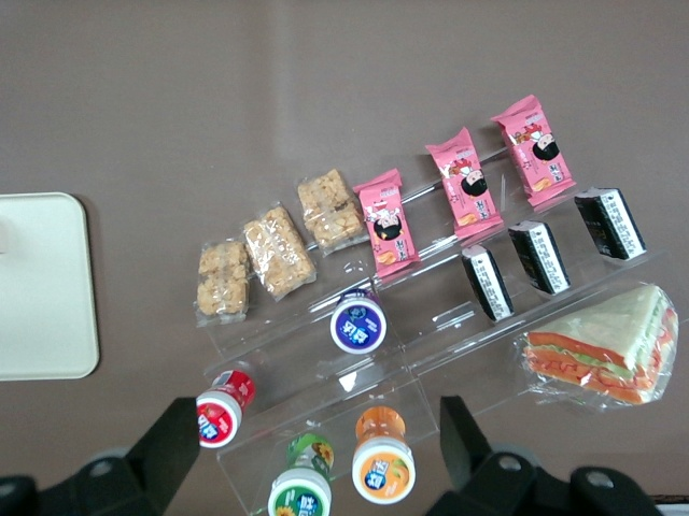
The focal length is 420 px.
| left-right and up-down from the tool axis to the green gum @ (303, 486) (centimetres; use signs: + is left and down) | 3.2, 17.2 |
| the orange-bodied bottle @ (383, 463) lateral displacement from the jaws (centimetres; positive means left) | -3.9 |
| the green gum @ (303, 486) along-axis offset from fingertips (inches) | 7.3 |
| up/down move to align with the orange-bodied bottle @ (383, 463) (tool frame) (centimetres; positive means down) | 14.9 |
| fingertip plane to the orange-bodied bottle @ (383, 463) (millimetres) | 184 |
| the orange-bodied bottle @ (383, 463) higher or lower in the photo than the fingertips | lower |
